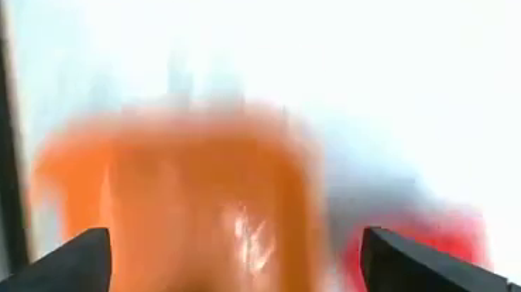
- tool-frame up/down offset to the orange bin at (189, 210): down: 8 cm
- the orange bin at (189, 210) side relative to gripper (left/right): left
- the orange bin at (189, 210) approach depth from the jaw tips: 18 cm
